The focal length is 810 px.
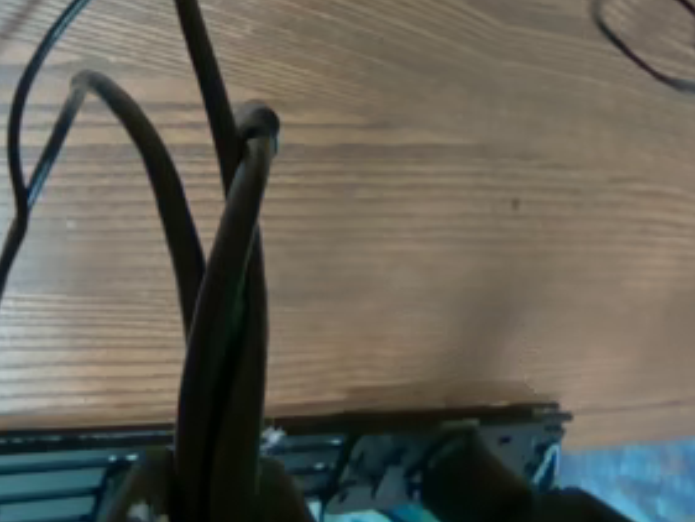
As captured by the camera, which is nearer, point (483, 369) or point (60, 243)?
point (60, 243)

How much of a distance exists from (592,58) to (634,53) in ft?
0.132

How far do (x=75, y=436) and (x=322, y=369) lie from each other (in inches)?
6.68

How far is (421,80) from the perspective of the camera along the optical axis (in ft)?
1.509

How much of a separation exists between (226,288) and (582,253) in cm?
57.5

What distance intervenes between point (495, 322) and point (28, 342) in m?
0.351

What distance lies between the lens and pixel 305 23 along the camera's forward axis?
39.7cm

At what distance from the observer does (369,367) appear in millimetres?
562

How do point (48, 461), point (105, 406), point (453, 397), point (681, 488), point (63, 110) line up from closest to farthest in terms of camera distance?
point (63, 110), point (48, 461), point (105, 406), point (453, 397), point (681, 488)

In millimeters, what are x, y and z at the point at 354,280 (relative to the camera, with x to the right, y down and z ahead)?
(3, 12, 510)

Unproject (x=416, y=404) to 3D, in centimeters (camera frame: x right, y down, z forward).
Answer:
(4.8, 10.5, 61.4)

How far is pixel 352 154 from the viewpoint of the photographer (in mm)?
458

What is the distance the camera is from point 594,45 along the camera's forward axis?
0.529m

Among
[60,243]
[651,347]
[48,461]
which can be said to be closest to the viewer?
[60,243]

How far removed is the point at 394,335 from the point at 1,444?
0.265 meters

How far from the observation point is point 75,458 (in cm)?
42.5

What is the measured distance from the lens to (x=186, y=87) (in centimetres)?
37.5

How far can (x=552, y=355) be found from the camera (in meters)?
0.689

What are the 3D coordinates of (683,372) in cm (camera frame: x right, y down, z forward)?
(32.2, 10.7, 84.4)

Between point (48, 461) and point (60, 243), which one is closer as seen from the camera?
point (60, 243)

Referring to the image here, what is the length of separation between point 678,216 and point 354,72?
0.375m

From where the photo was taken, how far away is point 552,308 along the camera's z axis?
0.653 metres

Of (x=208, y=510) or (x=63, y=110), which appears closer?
(x=208, y=510)
